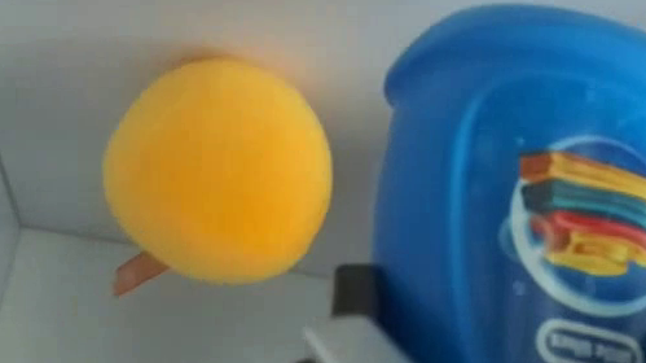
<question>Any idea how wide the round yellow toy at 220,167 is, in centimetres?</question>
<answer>6.4 cm.</answer>
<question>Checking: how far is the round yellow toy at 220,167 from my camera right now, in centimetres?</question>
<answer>25.5 cm.</answer>
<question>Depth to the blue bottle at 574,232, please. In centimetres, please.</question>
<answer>14.4 cm.</answer>
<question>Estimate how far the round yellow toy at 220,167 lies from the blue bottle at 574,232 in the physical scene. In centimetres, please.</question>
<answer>13.3 cm.</answer>
